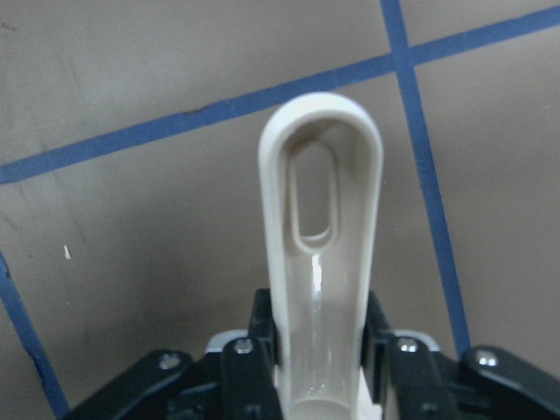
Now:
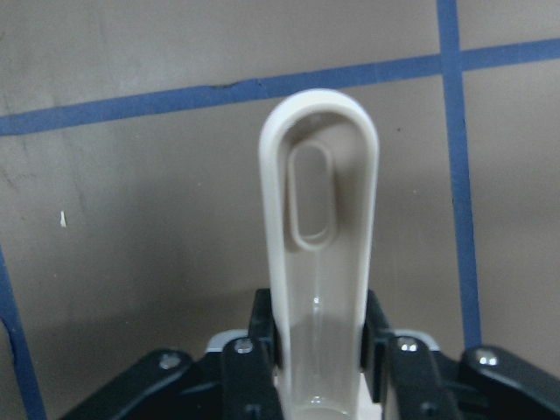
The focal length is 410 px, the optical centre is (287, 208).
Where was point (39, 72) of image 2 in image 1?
[24, 122]
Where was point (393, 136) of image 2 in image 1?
hidden
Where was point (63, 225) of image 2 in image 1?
[67, 257]
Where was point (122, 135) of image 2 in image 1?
[108, 169]
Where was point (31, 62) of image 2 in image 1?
[15, 114]
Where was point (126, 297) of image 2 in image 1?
[135, 315]
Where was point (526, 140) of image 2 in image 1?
[482, 121]
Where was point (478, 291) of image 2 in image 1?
[455, 266]
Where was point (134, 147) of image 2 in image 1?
[121, 178]
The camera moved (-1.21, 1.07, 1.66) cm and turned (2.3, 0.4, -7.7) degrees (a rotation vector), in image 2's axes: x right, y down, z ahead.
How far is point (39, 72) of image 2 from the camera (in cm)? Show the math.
Match in image 1: (24, 122)
Lens distortion: small
Without the rotation = (24, 122) rotated by (-2.3, -0.4, 7.7) degrees = (35, 104)
Shift in y = 104 - 72 = 32 px
Pixels from centre = 104 - 208 = -104 px
Depth = (focal length * move down - pixels from centre * move ahead) / shift = (410 * 1.07 - (-104) * 1.66) / 32 = (438.7 - (-172.64)) / 32 = 611.34 / 32 = 19.1 cm
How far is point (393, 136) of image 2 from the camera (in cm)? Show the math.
Match in image 1: hidden, so can't triangulate
Estimated depth ≈ 20.1 cm
